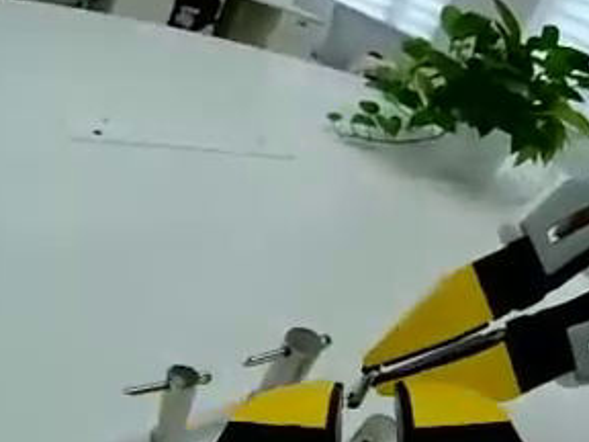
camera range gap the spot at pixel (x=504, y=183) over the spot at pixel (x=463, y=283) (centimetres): 83.3
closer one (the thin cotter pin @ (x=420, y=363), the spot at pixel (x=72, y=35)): thin cotter pin @ (x=420, y=363)
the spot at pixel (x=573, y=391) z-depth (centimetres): 34.5
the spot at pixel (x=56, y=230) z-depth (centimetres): 28.6
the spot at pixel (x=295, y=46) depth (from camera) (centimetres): 332.2
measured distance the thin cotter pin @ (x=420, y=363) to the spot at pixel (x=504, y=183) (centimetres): 96.0
